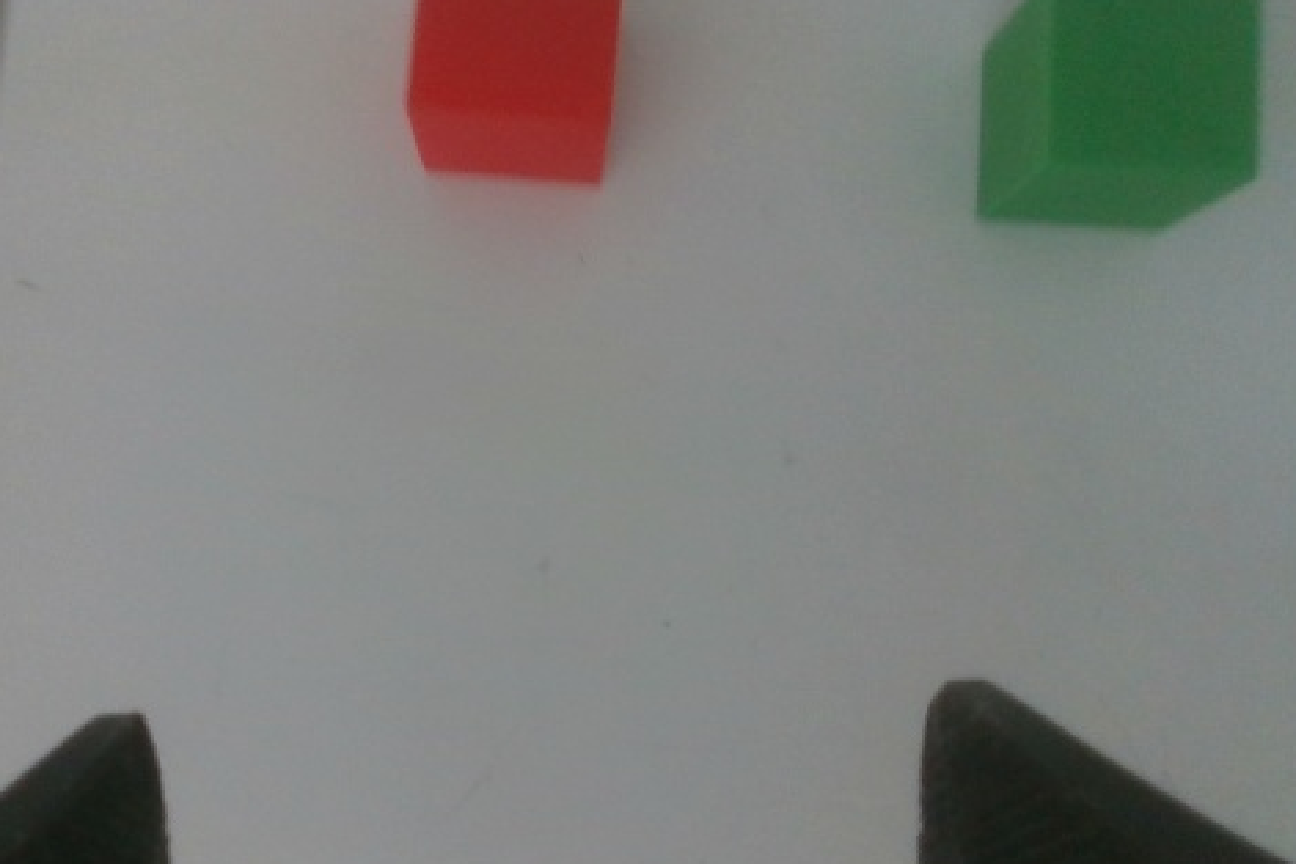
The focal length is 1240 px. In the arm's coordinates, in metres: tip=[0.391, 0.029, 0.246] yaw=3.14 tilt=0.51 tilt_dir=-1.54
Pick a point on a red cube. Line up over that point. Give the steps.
Red cube: pixel (513, 78)
Where the gripper would land: (561, 682)
Error right in the image: about -0.004 m
Error up in the image: about 0.141 m
Image right, in the arm's axes = (cos(yaw), sin(yaw)) = (cos(3.14), sin(3.14)) = (-1.000, 0.002)
Image up, in the arm's axes = (-sin(yaw), cos(yaw)) = (-0.002, -1.000)
Move = error right * image right + error up * image up = -0.004 * (-1.000, 0.002) + 0.141 * (-0.002, -1.000) = (0.004, -0.141) m
New position = tip + move = (0.391, 0.029) + (0.004, -0.141) = (0.395, -0.112) m
Distance to move = sqrt(0.004^2 + (-0.141)^2) = 0.141 m
Lined up before the move (within 0.02 m)? 0.141 >= 0.02, so no
